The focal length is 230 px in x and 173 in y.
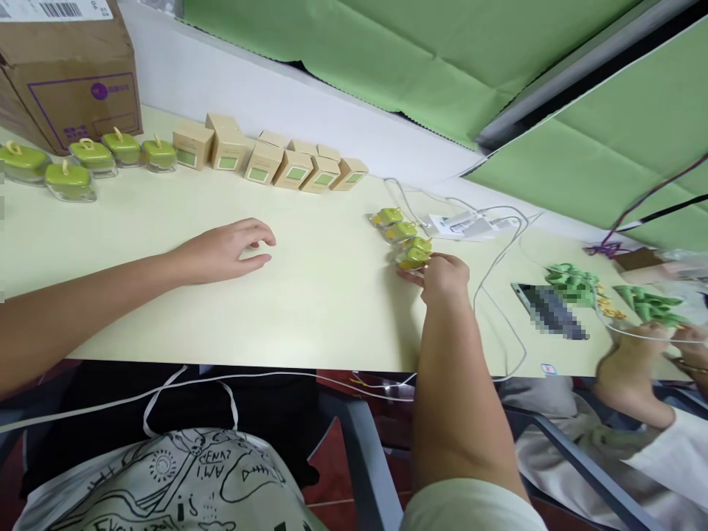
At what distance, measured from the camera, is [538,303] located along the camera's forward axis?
747 mm

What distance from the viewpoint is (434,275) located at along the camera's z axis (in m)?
0.43

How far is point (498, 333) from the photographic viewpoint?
1.942 ft

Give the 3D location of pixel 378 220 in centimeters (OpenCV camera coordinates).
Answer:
(4.3, -12.3, 53.7)

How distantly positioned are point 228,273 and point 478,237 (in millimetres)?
635

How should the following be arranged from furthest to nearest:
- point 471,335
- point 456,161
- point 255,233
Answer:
point 456,161, point 471,335, point 255,233

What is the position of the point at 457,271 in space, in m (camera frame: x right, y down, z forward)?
(0.139, 0.012, 0.429)

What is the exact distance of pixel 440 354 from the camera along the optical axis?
0.38 m

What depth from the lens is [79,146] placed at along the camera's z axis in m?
0.20

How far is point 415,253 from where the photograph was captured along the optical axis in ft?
1.61

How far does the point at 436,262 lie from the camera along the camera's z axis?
0.45 meters

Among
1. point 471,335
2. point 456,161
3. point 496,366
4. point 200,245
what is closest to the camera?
point 200,245

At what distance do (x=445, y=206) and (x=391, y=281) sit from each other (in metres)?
0.44

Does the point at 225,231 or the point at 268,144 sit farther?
the point at 268,144

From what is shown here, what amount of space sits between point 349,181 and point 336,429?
2.071ft

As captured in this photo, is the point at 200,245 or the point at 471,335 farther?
the point at 471,335

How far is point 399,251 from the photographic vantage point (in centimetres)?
52.8

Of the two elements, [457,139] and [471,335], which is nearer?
[471,335]

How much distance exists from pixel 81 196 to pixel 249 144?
285mm

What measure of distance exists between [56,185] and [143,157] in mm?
138

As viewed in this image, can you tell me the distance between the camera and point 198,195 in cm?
33.6

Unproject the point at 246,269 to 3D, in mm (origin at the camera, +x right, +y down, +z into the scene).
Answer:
(-128, 6, 264)

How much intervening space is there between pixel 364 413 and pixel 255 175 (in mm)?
594
